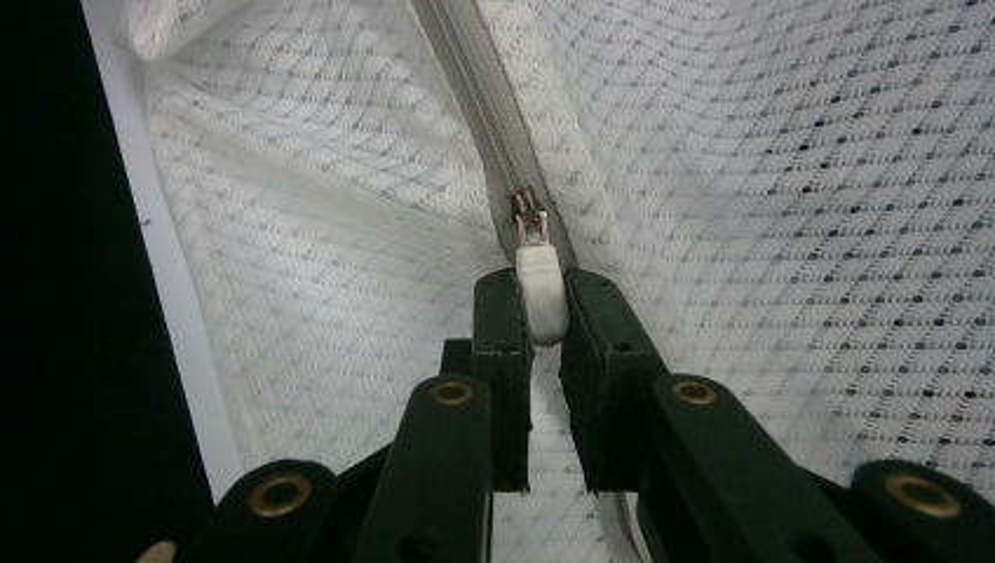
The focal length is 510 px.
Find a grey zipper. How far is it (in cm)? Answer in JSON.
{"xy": [454, 29], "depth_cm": 9.6}
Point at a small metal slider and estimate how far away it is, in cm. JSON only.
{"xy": [529, 216], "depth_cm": 9.7}
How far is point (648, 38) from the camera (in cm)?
15.7
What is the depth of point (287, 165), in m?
0.111
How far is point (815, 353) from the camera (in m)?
0.146
